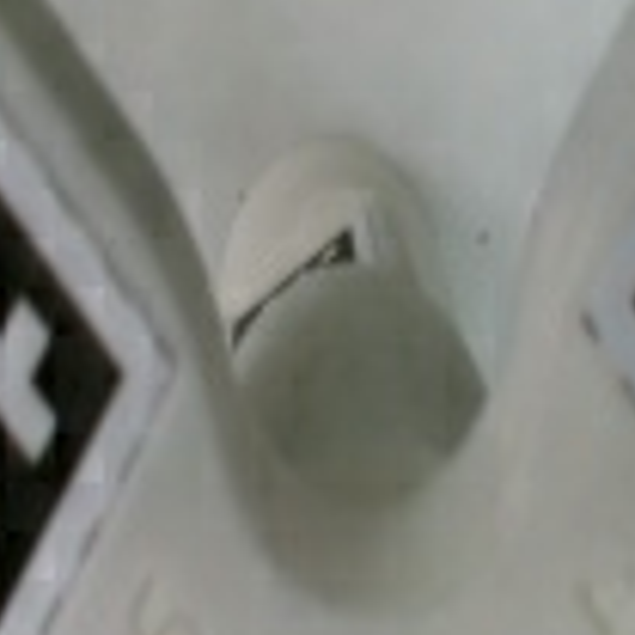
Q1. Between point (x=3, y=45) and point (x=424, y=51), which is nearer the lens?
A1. Point (x=3, y=45).

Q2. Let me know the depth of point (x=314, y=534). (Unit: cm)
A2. 7.3 cm.

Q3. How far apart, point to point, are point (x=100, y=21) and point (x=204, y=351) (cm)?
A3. 10.1 cm.

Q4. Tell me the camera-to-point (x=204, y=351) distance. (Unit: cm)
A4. 7.2 cm.

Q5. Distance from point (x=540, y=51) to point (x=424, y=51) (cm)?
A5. 1.9 cm.

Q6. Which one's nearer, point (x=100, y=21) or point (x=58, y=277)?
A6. Point (x=58, y=277).

